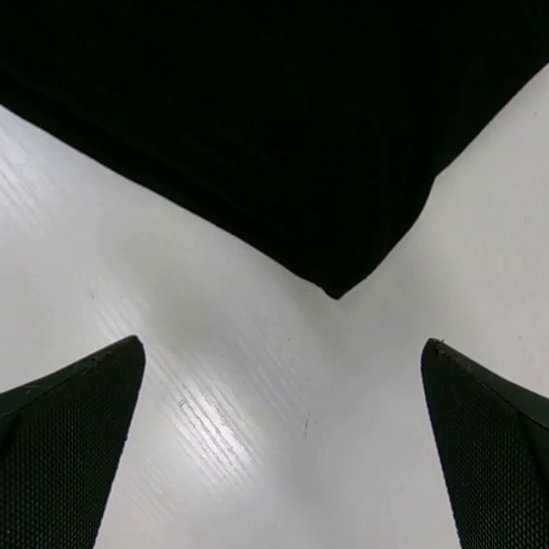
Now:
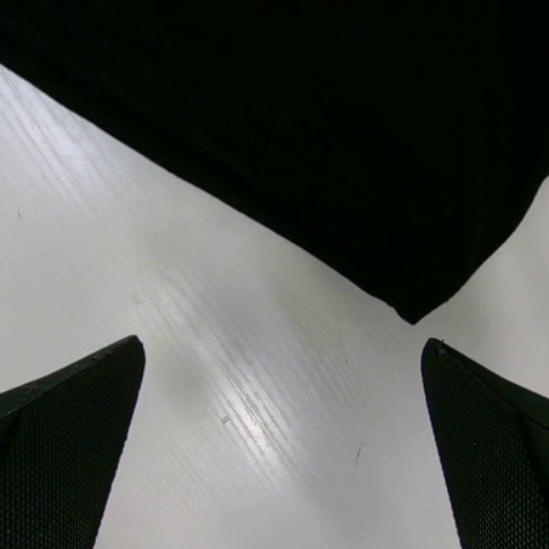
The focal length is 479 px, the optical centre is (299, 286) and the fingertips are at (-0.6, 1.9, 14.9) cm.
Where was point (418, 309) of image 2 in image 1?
[341, 286]
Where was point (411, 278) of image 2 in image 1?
[333, 260]
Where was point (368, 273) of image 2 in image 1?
[300, 259]
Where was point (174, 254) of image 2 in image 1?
[125, 250]
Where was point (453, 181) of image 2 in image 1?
[362, 176]
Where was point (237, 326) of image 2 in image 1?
[187, 313]
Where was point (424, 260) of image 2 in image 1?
[343, 243]
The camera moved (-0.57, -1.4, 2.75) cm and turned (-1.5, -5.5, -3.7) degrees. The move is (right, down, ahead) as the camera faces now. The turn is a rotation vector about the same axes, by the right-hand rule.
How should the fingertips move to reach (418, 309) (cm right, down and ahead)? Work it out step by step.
Same point in image 1: (341, 286)
Lens distortion: small
Corrected for the turn = (341, 286) rotated by (1.5, 5.5, 3.7) degrees = (388, 278)
Shift in y = 278 - 309 = -31 px
Pixels from centre = 278 - 286 = -8 px
Depth = (focal length * move down - pixels from centre * move ahead) / shift = (479 * (-1.4) - (-8) * 2.75) / (-31) = (-670.6 - (-22)) / (-31) = -648.6 / (-31) = 20.9 cm
Right of the camera = (x - centre x) * depth / focal length = (418 - 299) * 20.9 / 479 = 5.2 cm
Down from the camera = (y - centre y) * depth / focal length = (309 - 286) * 20.9 / 479 = 1.0 cm
Offset = (right, down, depth) - fingertips = (5.2, 1.0, 20.9) - (-0.6, 1.9, 14.9) = (5.8, -0.9, 6.0) cm
Between the fingers? no
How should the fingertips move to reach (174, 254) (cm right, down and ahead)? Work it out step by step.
Same point in image 1: (125, 250)
Lens distortion: small
Corrected for the turn = (125, 250) rotated by (1.5, 5.5, 3.7) degrees = (178, 229)
Shift in y = 229 - 254 = -25 px
Pixels from centre = 229 - 286 = -57 px
Depth = (focal length * move down - pixels from centre * move ahead) / shift = (479 * (-1.4) - (-57) * 2.75) / (-25) = (-670.6 - (-156.75)) / (-25) = -513.85 / (-25) = 20.6 cm
Right of the camera = (x - centre x) * depth / focal length = (174 - 299) * 20.6 / 479 = -5.4 cm
Down from the camera = (y - centre y) * depth / focal length = (254 - 286) * 20.6 / 479 = -1.4 cm
Offset = (right, down, depth) - fingertips = (-5.4, -1.4, 20.6) - (-0.6, 1.9, 14.9) = (-4.8, -3.3, 5.7) cm
Between the fingers? no
